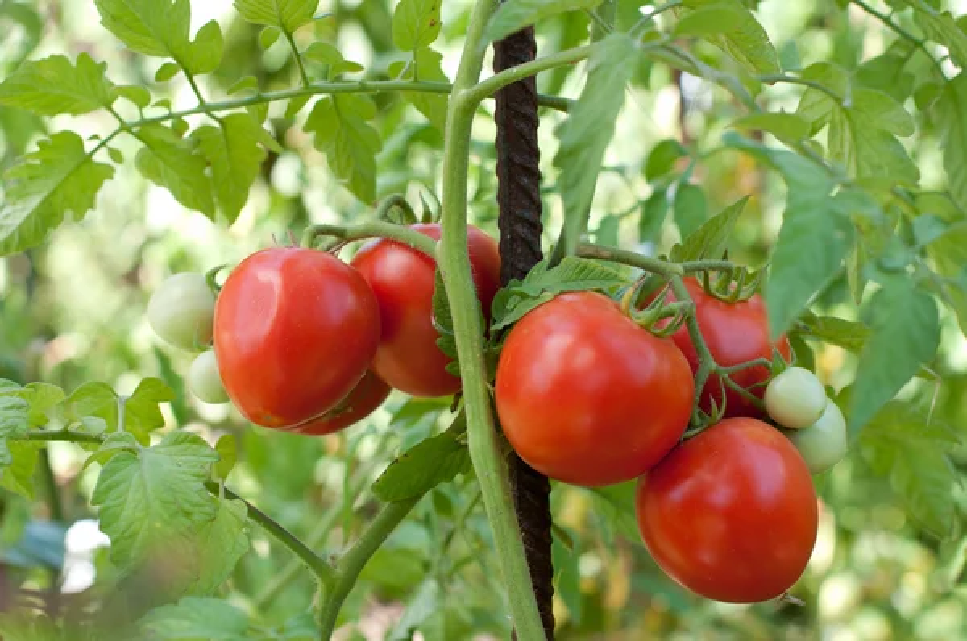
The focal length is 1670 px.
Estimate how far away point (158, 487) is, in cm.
50.9
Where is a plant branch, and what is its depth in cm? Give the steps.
Position in the image: (526, 71)
Endpoints: (466, 95), (593, 45)
Size in the image = sqrt((593 - 466)^2 + (95 - 45)^2) = 136 px
Physical size ≈ 4.1 cm
Depth = focal length * physical size / size in the image = 1670 * 4.1 / 136 = 50.3 cm
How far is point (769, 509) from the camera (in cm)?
52.8
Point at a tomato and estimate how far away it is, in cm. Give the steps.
Position in the image: (590, 392)
Endpoints: (506, 340), (674, 443)
Size in the image = sqrt((674 - 506)^2 + (443 - 340)^2) = 197 px
Physical size ≈ 6.1 cm
Depth = focal length * physical size / size in the image = 1670 * 6.1 / 197 = 51.7 cm
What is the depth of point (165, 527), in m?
0.502
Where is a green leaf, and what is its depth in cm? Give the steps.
Position in the image: (590, 132)
Endpoints: (564, 253), (616, 34)
Size in the image = sqrt((616 - 564)^2 + (253 - 34)^2) = 225 px
Physical size ≈ 6.0 cm
Depth = focal length * physical size / size in the image = 1670 * 6.0 / 225 = 44.5 cm
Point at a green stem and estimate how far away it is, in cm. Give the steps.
Position in the image: (371, 234)
Endpoints: (305, 231), (435, 242)
Size in the image = sqrt((435 - 305)^2 + (242 - 231)^2) = 130 px
Physical size ≈ 4.5 cm
Depth = focal length * physical size / size in the image = 1670 * 4.5 / 130 = 57.8 cm
